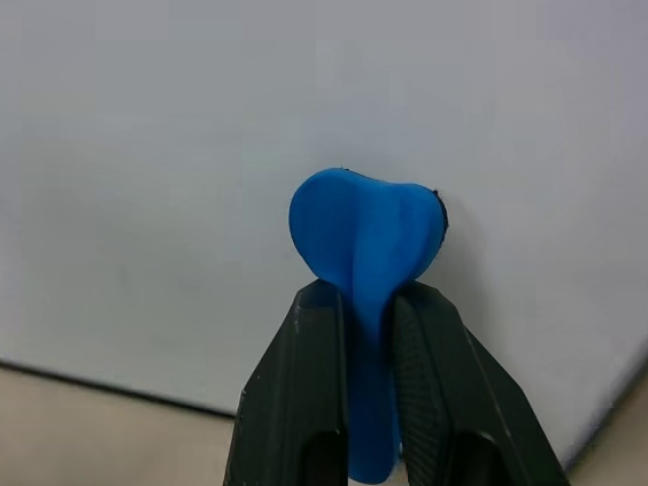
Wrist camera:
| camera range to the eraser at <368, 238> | 88 mm. |
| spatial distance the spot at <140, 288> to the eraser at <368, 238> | 88 mm. |
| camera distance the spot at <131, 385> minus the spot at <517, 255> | 64 mm. |
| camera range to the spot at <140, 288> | 143 mm. |
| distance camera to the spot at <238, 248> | 125 mm. |
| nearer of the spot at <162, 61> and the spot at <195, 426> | The spot at <162, 61>. |
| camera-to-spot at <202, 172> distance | 116 mm. |
